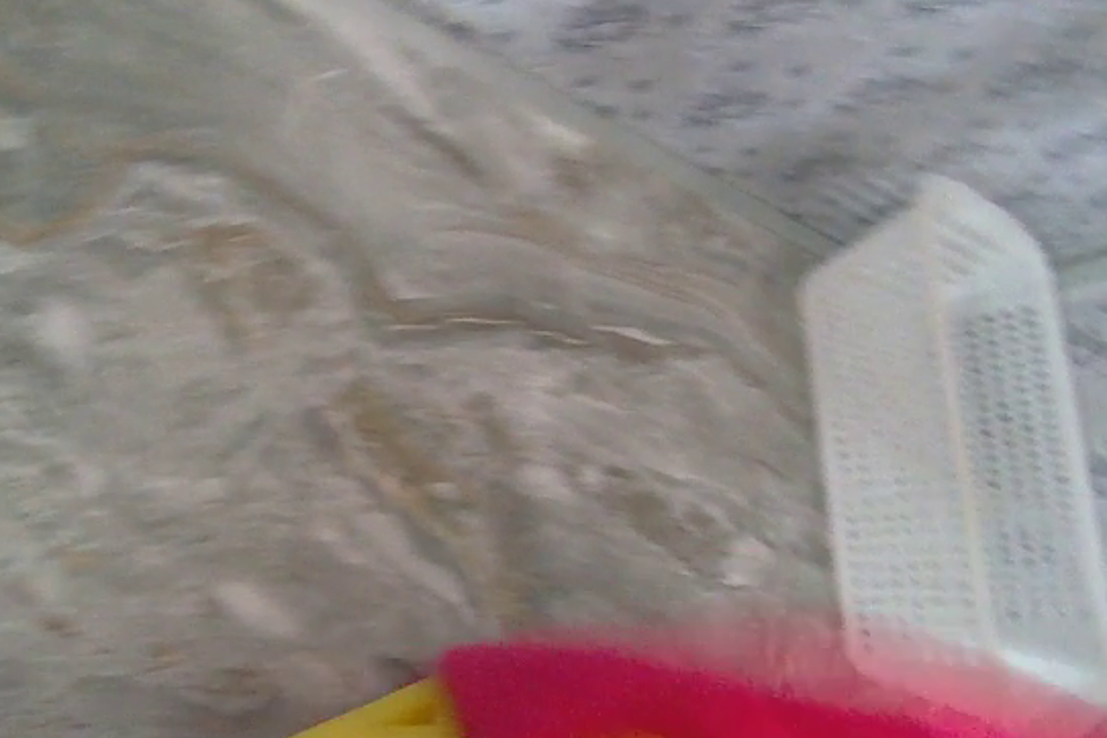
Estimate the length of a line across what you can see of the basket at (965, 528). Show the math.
Physical size ≈ 27.6 cm
Edge pixels: (919, 192), (981, 660)
Apparent size = √((981 − 919)² + (660 − 192)²) = 472 px
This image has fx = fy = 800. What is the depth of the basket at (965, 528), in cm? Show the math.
Distance from the camera = focal length × physical size / apparent size = 800 × 27.6 / 472 = 46.8 cm
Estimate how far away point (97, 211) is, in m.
0.26
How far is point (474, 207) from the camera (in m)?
0.38
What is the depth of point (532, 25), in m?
0.41
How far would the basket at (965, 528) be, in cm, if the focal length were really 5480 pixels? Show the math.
Distance from the camera = focal length × physical size / apparent size = 5480 × 27.6 / 472 = 320.4 cm
